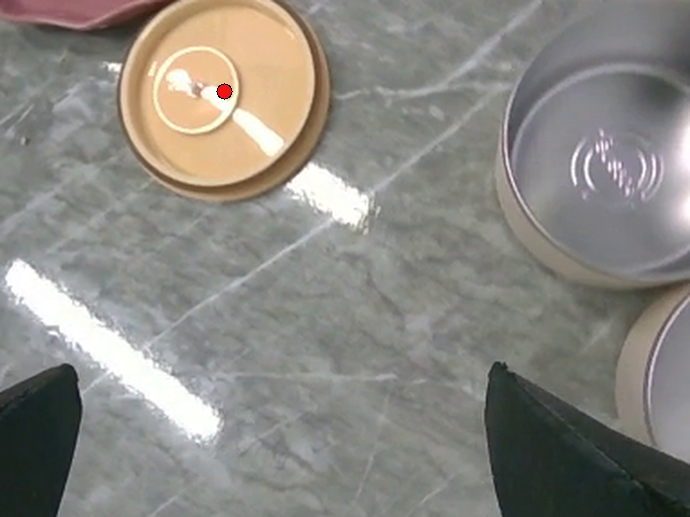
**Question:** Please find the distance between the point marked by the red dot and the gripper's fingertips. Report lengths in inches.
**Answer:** The point marked by the red dot sits 10.1 inches from the gripper's fingertips.

